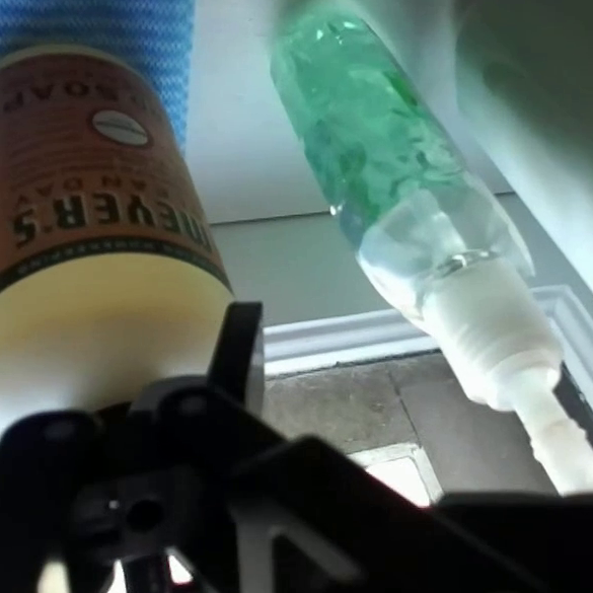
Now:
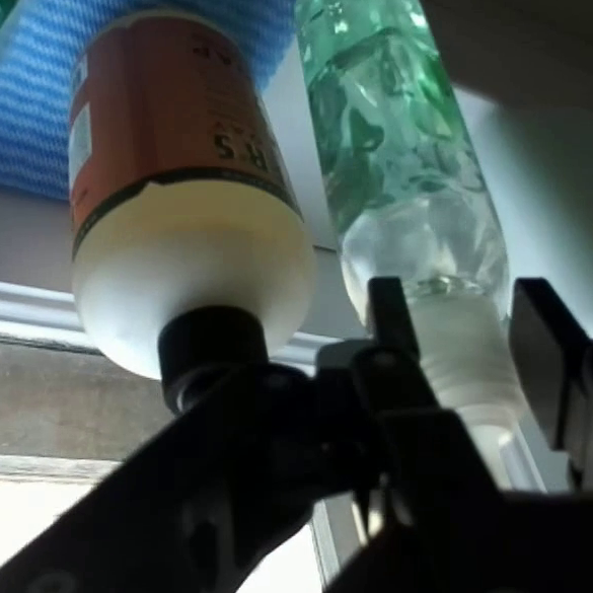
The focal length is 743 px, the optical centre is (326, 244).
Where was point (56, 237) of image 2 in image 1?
hidden
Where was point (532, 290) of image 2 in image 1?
moved
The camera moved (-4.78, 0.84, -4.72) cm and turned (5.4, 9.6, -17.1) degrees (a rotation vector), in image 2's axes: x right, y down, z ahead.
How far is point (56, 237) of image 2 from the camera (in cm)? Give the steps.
Match in image 1: hidden, so can't triangulate
Depth by eye ≈ 29.8 cm
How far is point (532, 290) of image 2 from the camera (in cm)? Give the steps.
Match in image 1: it moved, so can't triangulate
Depth by eye ≈ 16.0 cm
